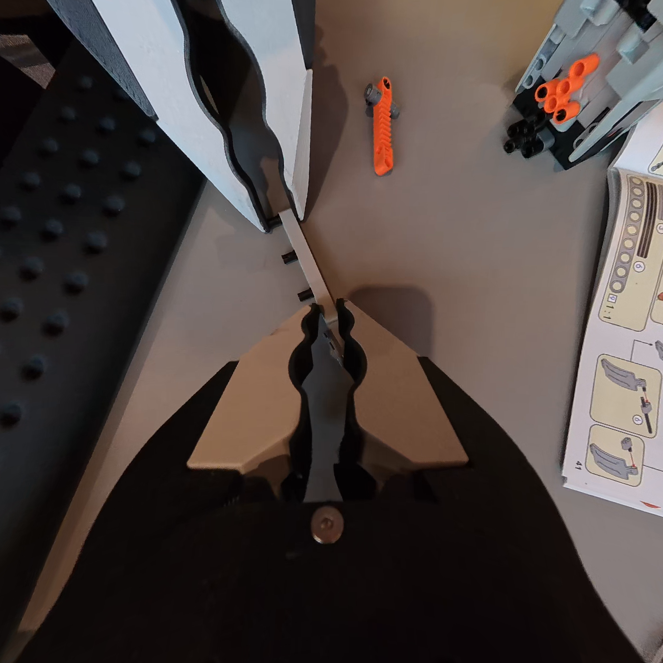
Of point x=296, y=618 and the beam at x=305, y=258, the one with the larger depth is the beam at x=305, y=258.
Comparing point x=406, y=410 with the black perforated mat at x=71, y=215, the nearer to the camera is point x=406, y=410.
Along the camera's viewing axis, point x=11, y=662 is 126 mm out.
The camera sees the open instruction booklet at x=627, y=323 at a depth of 151 mm.
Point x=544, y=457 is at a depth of 143 mm.
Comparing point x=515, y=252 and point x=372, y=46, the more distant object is point x=372, y=46.
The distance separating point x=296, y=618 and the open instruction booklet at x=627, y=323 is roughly 204 mm.
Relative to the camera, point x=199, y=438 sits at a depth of 70 mm.
